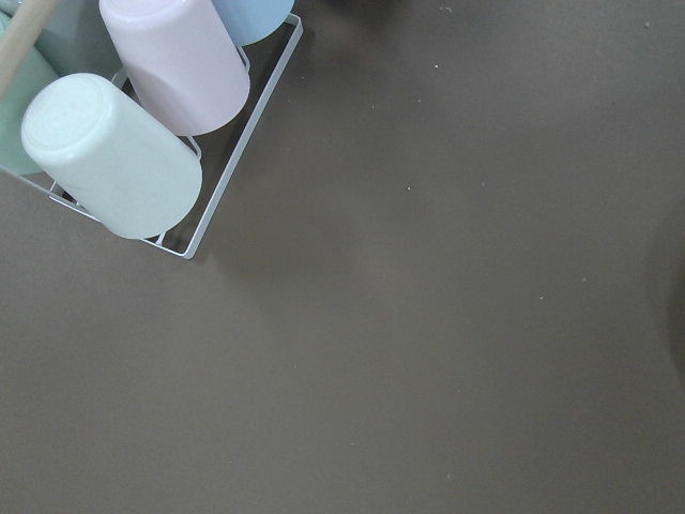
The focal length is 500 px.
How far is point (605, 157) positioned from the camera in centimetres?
40.2

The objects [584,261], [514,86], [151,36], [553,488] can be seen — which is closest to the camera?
[151,36]

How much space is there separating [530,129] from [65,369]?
42.3 centimetres

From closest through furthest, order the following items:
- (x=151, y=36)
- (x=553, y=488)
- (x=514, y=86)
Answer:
(x=151, y=36) → (x=553, y=488) → (x=514, y=86)

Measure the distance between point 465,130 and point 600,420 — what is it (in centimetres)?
24.7

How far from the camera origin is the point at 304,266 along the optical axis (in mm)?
400

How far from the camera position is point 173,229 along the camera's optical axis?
1.344ft

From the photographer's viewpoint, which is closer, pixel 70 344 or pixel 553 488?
pixel 553 488

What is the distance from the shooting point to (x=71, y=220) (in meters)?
0.419

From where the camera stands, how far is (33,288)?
410mm

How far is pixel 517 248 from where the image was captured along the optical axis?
1.286 feet

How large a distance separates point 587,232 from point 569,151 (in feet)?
0.225

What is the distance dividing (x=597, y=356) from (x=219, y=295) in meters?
0.294

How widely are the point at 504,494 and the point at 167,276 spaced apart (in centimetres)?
30.6

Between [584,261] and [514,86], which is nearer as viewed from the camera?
[584,261]

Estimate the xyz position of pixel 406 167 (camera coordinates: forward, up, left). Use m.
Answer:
(0.410, 0.076, -0.052)

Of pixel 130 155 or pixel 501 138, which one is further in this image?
pixel 501 138

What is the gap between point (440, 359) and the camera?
0.380 metres

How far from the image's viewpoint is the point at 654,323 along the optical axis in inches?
14.76

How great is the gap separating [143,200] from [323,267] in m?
0.151

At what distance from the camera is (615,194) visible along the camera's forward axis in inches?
15.57

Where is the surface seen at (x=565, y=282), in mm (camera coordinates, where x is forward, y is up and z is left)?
(385, -17, -172)

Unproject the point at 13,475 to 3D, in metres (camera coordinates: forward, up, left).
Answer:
(0.382, -0.167, 0.255)
